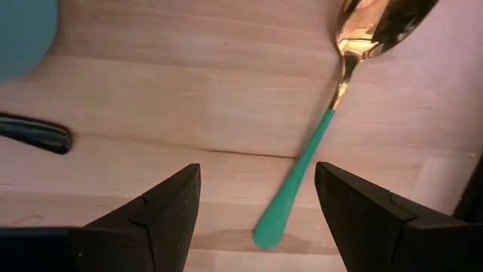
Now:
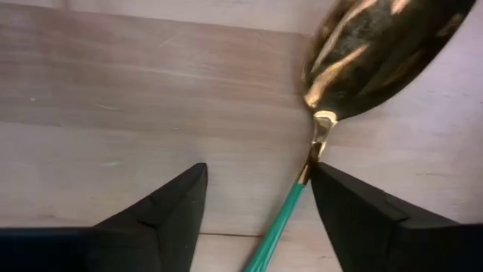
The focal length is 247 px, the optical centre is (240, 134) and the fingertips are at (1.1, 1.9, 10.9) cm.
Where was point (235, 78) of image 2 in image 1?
[286, 28]
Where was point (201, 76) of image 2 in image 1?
[262, 26]
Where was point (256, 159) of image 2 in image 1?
[296, 92]
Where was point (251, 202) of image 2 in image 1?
[290, 128]
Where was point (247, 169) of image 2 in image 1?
[289, 100]
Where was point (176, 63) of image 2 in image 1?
[244, 16]
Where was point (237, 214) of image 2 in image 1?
[279, 138]
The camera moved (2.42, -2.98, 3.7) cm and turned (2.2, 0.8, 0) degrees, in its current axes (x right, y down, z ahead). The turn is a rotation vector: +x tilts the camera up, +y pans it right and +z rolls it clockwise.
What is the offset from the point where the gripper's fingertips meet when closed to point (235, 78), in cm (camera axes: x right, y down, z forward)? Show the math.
Match in image 1: (286, 28)
Lens distortion: small
Without the rotation = (286, 28) rotated by (-2.2, -0.8, 0) degrees = (282, 39)
Disparity in x = 282 − 235 = 47 px
Pixels from centre = 282 − 240 = 42 px
Depth = (focal length × move right − pixels from centre × move ahead) / disparity = (247 × 2.42 − 42 × 3.7) / 47 = (597.74 − 155.4) / 47 = 442.34 / 47 = 9.4 cm
Right of the camera = (x − centre x) × depth / focal length = (235 − 240) × 9.4 / 247 = -0.2 cm
Down from the camera = (y − centre y) × depth / focal length = (78 − 134) × 9.4 / 247 = -2.1 cm
Offset = (right, down, depth) − fingertips = (-0.2, -2.1, 9.4) − (1.1, 1.9, 10.9) = (-1.3, -4.0, -1.5) cm
Would closing now pinch that exact spot? no
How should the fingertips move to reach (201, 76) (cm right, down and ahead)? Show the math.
Match in image 1: (262, 26)
Lens distortion: small
Without the rotation = (262, 26) rotated by (-2.2, -0.8, 0) degrees = (258, 37)
Disparity in x = 258 − 201 = 57 px
Pixels from centre = 258 − 240 = 18 px
Depth = (focal length × move right − pixels from centre × move ahead) / disparity = (247 × 2.42 − 18 × 3.7) / 57 = (597.74 − 66.6) / 57 = 531.14 / 57 = 9.3 cm
Right of the camera = (x − centre x) × depth / focal length = (201 − 240) × 9.3 / 247 = -1.5 cm
Down from the camera = (y − centre y) × depth / focal length = (76 − 134) × 9.3 / 247 = -2.2 cm
Offset = (right, down, depth) − fingertips = (-1.5, -2.2, 9.3) − (1.1, 1.9, 10.9) = (-2.6, -4.1, -1.6) cm
Would closing now pinch that exact spot? no
